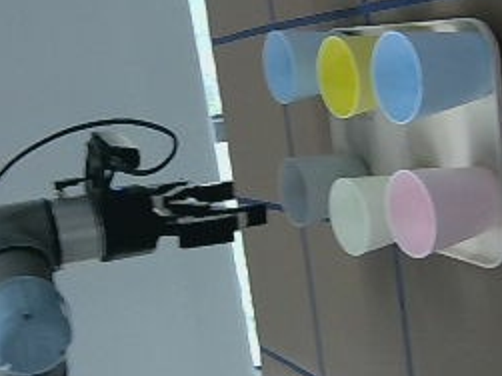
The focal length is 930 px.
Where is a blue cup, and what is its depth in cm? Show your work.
Pixel: (291, 53)
Edge pixels: (296, 31), (296, 101)
Size in pixels = 101 − 31 = 70 px
Real size ≈ 7.2 cm
Distance from the camera = focal length × real size / size in pixels = 930 × 7.2 / 70 = 95.7 cm
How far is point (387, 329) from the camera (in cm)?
106.8
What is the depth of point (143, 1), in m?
2.197
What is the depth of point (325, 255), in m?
1.180
